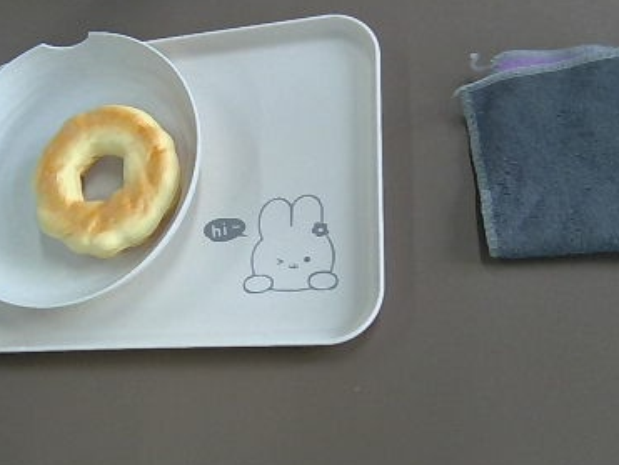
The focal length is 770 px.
| depth reading for the spot at column 559, row 352 (m) | 0.426 |
| depth reading for the spot at column 279, row 399 (m) | 0.442 |
| depth reading for the spot at column 576, row 317 (m) | 0.431 |
| depth reading for the spot at column 169, row 204 (m) | 0.472 |
| depth reading for the spot at column 256, row 5 (m) | 0.530 |
| depth reading for the spot at column 536, row 150 (m) | 0.459 |
| the spot at column 44, row 400 z-depth (m) | 0.468 |
| 3D distance between the spot at column 536, row 150 and the spot at column 256, row 5 (m) | 0.210 |
